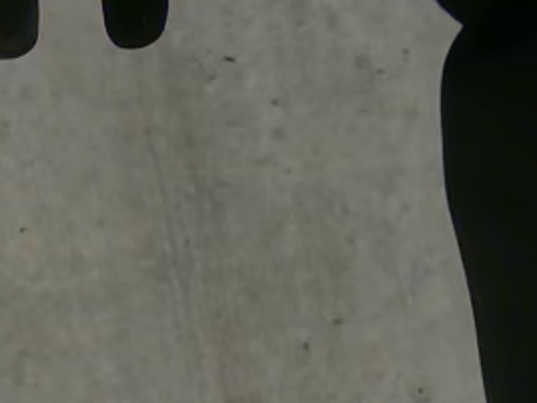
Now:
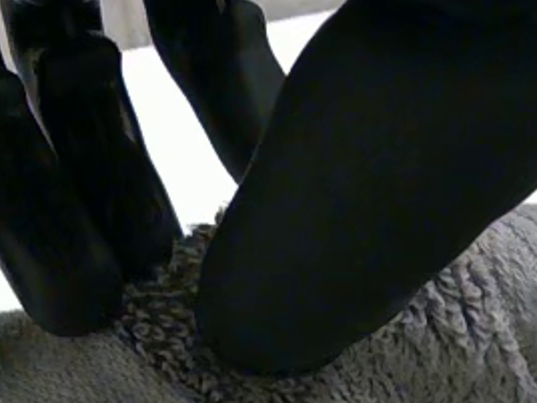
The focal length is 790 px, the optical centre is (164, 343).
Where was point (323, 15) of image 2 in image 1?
out of view
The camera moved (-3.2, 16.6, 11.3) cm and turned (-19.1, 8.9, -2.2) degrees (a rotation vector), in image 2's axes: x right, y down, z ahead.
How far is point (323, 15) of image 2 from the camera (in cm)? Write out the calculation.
Match in image 1: out of view, so can't triangulate
Depth by eye: about 70.3 cm
